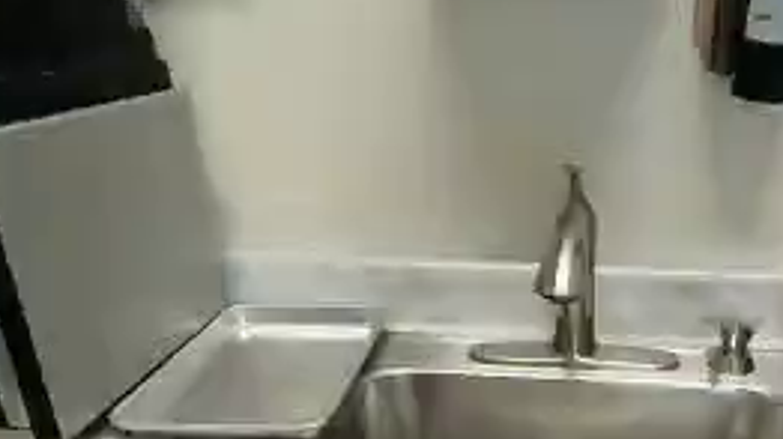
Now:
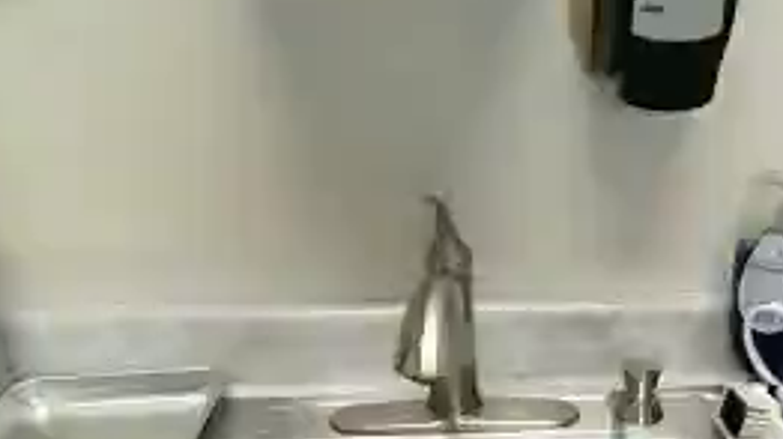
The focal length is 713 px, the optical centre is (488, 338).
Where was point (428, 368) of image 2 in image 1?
[560, 303]
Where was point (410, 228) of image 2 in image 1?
[550, 195]
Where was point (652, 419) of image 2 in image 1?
[744, 370]
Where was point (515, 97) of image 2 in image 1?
[643, 90]
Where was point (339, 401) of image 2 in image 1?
[478, 339]
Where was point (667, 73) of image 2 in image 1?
[774, 72]
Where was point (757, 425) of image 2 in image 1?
out of view
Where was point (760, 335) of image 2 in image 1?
out of view
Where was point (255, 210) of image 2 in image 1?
[422, 178]
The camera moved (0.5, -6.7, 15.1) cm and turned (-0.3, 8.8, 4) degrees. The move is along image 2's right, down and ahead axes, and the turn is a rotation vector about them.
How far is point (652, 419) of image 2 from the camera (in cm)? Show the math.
Same point in image 1: (744, 370)
Lens distortion: small
With the camera's turn undone = (744, 370) rotated by (0.3, -8.8, -4) degrees = (627, 352)
Parallax in y = 352 - 419 = -67 px
Pixels from centre = 352 - 338 = 14 px
Depth = (focal length · move down - pixels from centre · move ahead) / parallax = (713 · (-6.7) - 14 · 15.1) / (-67) = (-4777.1 - 211.4) / (-67) = -4988.5 / (-67) = 74.5 cm
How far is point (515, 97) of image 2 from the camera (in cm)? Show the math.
Same point in image 1: (643, 90)
Lens distortion: small
With the camera's turn undone = (643, 90) rotated by (0.3, -8.8, -4) degrees = (514, 84)
Parallax in y = 84 - 97 = -13 px
Pixels from centre = 84 - 338 = -254 px
Depth = (focal length · move down - pixels from centre · move ahead) / parallax = (713 · (-6.7) - (-254) · 15.1) / (-13) = (-4777.1 - (-3835.4)) / (-13) = -941.7 / (-13) = 72.4 cm
